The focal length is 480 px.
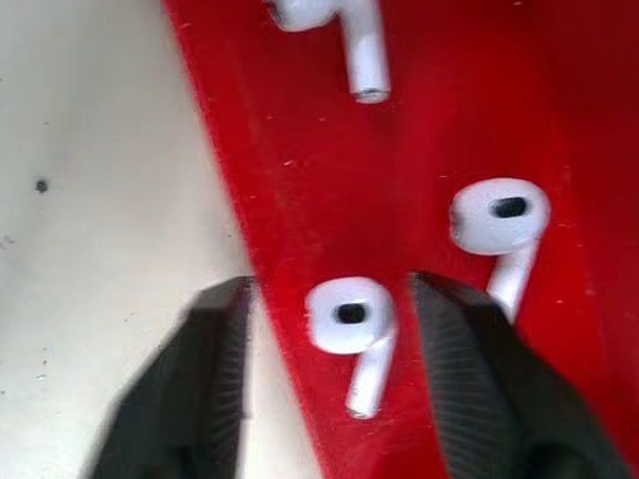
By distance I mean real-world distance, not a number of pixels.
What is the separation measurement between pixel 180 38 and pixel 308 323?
0.233 feet

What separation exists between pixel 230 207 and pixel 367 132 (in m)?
0.04

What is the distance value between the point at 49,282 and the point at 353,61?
88 millimetres

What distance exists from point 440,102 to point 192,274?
0.234 ft

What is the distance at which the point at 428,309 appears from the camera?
96 millimetres

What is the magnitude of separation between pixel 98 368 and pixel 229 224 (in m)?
0.05

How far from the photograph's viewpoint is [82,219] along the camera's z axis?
114mm

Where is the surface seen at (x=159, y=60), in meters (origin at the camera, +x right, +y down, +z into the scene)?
(-0.035, -0.040, 0.107)

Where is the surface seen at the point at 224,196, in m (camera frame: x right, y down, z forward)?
(-0.022, -0.010, 0.114)

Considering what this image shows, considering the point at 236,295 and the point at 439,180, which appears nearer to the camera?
the point at 236,295

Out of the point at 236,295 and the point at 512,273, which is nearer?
the point at 236,295

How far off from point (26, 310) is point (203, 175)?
56 mm

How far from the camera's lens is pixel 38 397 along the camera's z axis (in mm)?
121

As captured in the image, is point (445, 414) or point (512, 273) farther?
point (512, 273)

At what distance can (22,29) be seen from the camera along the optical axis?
4.15 inches

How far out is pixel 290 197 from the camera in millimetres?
114

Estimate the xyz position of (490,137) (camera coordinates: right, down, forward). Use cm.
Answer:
(4.0, -2.4, 11.5)

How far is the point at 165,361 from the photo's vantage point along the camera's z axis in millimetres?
69

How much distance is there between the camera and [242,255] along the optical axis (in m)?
0.12

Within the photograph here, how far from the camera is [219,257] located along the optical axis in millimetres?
116

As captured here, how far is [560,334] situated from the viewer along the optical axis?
0.415 ft
